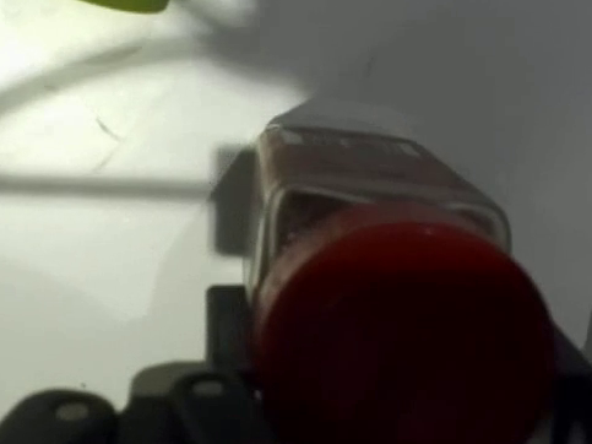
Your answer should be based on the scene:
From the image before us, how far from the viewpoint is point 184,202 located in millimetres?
238

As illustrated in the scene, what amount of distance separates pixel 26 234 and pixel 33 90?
3.9cm

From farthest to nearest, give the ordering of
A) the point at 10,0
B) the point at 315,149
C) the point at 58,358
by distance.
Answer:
the point at 58,358, the point at 10,0, the point at 315,149

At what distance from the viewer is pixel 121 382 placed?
251mm

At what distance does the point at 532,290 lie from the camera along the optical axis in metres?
0.14

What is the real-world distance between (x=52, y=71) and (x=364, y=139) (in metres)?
0.08

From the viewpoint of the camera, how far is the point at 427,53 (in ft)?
0.76

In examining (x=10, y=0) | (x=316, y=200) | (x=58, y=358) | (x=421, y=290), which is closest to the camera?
(x=421, y=290)

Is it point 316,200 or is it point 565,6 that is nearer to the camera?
point 316,200

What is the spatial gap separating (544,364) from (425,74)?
114 mm

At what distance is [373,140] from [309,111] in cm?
3.0

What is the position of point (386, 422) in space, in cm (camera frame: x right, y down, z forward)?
(1.3, 3.0, 13.6)

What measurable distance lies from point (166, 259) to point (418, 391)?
0.12m

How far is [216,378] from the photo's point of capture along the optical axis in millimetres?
127

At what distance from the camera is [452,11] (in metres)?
0.23

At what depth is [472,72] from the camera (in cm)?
23.4

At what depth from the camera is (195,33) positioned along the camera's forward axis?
0.23 m

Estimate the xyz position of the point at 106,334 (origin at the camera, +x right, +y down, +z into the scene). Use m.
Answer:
(-0.053, 0.031, 0.246)

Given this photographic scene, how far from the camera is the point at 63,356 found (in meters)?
0.25

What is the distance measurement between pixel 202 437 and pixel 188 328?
0.446 feet

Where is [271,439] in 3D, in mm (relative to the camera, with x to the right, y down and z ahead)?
(-3, 27, 114)

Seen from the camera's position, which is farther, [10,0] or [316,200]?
[10,0]
